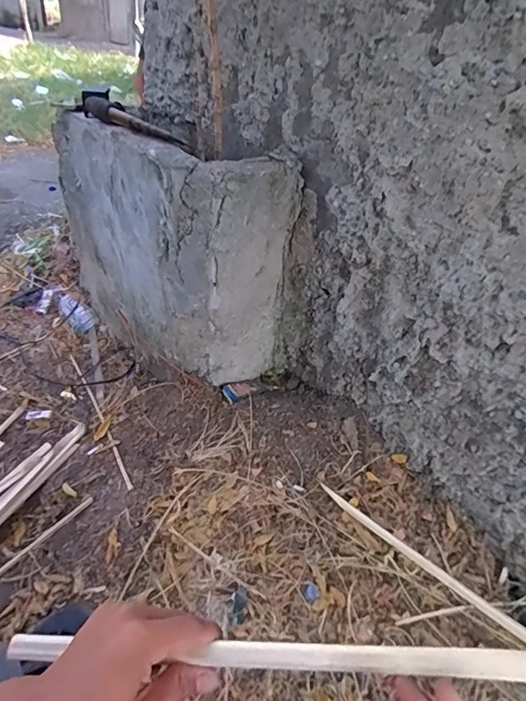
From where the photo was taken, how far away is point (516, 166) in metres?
0.614

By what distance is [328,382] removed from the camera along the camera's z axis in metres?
1.083

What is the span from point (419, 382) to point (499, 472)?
0.207 meters

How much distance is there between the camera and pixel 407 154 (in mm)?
720

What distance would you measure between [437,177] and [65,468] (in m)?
0.933

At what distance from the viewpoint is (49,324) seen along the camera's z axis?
1331mm

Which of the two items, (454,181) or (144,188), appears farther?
(144,188)

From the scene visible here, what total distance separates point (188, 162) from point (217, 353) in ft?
1.383

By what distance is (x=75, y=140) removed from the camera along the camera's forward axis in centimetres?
108.2

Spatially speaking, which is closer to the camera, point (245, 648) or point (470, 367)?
point (245, 648)

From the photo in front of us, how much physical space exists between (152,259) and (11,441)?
543mm

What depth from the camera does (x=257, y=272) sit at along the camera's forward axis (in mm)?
976

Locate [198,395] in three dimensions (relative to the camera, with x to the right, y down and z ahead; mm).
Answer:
(-154, 104, 1067)

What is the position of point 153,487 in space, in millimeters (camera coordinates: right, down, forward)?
(-229, 284, 944)

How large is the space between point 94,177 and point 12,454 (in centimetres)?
68.3

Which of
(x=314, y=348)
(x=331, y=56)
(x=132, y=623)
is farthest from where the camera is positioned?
(x=314, y=348)

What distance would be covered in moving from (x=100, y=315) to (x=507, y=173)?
117.0 centimetres

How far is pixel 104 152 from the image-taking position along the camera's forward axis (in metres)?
0.965

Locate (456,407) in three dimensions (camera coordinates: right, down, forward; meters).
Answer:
(0.364, 0.105, 0.847)

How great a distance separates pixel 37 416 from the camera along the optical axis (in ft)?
3.593

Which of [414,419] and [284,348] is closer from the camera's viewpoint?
[414,419]

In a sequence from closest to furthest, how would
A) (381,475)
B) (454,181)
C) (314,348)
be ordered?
(454,181) → (381,475) → (314,348)

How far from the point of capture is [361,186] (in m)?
0.813
